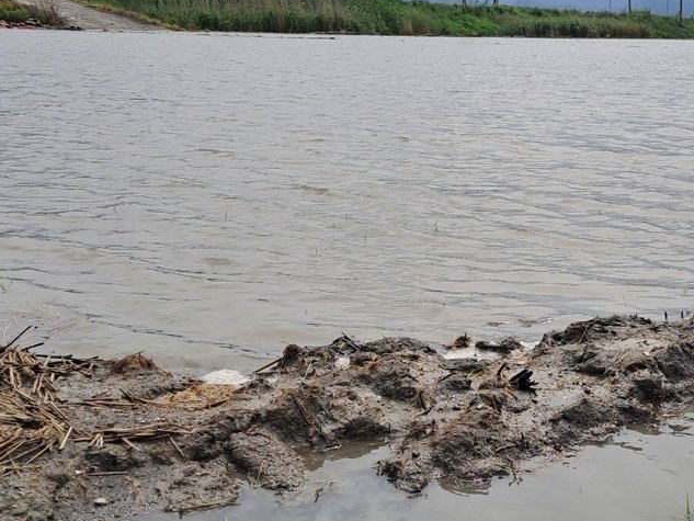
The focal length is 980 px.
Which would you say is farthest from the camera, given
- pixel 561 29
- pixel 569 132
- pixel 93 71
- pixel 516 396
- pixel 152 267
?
pixel 561 29

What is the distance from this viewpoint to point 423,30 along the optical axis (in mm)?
67368

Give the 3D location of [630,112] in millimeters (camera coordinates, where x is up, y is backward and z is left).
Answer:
(3369, -21712, -6464)

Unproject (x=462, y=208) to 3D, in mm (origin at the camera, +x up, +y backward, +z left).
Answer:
(576, -10942, -1293)

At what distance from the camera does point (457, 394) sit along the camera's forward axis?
202 inches

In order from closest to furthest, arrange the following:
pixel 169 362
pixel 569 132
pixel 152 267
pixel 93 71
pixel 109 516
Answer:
pixel 109 516 → pixel 169 362 → pixel 152 267 → pixel 569 132 → pixel 93 71

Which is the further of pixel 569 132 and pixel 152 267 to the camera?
pixel 569 132

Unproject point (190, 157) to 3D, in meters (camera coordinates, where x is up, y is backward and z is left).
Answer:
(1.48, -14.41, 2.20)

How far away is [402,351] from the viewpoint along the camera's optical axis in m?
5.78

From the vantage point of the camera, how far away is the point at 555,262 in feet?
28.2

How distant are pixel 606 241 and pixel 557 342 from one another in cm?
380

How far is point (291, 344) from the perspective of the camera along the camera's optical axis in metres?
5.80

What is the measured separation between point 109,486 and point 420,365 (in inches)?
74.3

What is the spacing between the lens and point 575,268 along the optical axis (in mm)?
8398

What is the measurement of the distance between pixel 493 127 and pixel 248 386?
45.6 feet

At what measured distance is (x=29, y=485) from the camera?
162 inches

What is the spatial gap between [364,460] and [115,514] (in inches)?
43.0

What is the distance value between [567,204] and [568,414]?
6730mm

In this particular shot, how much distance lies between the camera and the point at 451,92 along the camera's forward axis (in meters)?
25.7

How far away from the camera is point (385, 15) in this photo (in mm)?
66491

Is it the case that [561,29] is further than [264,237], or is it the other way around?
[561,29]

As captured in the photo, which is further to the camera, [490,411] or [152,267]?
[152,267]

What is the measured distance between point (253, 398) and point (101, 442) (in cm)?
89
